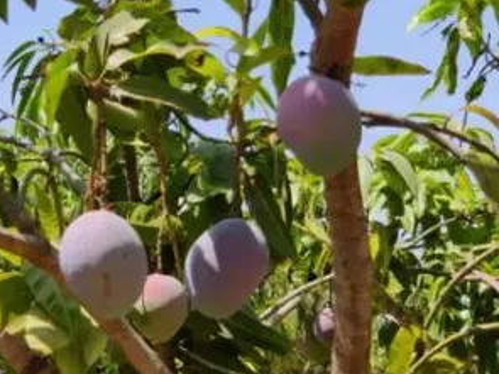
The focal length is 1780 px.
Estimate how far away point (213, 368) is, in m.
2.15
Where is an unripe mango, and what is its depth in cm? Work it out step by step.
Location: (104, 263)
Edges: (88, 212), (119, 315)
Apparent span = √((119 - 88)² + (315 - 212)²) = 108 px
True span ≈ 10.1 cm
Depth = focal length · true span / apparent span = 1780 · 10.1 / 108 = 166.5 cm
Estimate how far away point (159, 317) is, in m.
1.85
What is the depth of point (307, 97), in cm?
161.8
